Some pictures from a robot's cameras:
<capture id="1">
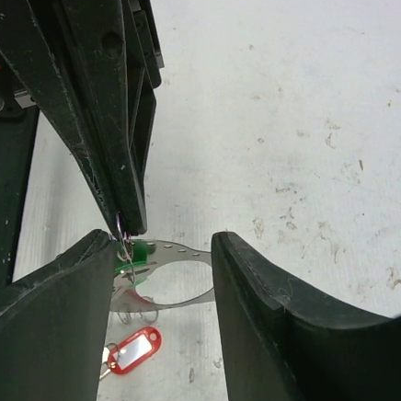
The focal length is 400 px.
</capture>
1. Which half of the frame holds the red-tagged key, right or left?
Left
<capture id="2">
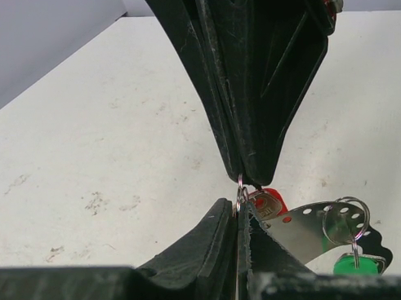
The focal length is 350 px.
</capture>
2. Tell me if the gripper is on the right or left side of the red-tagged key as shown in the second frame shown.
Left
